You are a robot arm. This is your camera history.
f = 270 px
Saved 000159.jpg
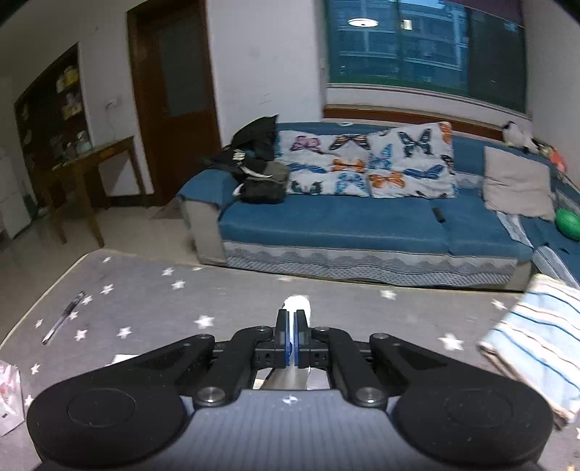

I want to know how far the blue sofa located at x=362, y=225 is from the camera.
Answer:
Roughly 1.19 m
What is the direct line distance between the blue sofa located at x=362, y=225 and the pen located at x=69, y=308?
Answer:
Roughly 1.13 m
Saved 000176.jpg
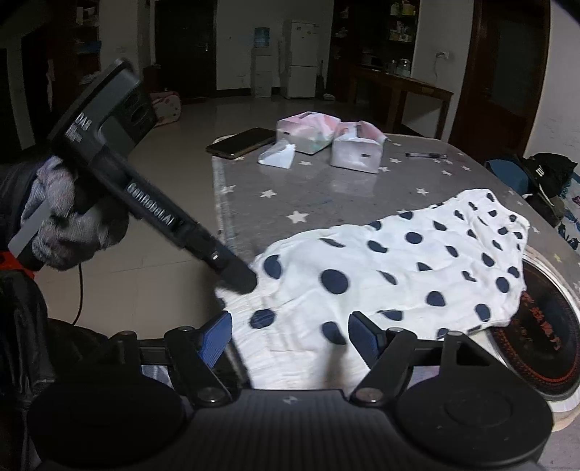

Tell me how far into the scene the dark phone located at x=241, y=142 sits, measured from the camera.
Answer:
Roughly 0.51 m
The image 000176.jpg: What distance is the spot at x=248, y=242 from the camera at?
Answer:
Roughly 0.30 m
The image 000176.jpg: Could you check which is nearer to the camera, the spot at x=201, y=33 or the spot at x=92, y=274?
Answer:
The spot at x=92, y=274
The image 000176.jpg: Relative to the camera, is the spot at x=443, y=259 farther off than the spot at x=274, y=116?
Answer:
No
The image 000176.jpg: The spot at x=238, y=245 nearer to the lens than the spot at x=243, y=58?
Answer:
Yes
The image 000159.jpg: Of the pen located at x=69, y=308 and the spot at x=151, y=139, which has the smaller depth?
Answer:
The pen located at x=69, y=308
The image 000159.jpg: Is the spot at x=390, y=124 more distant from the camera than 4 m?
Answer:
No
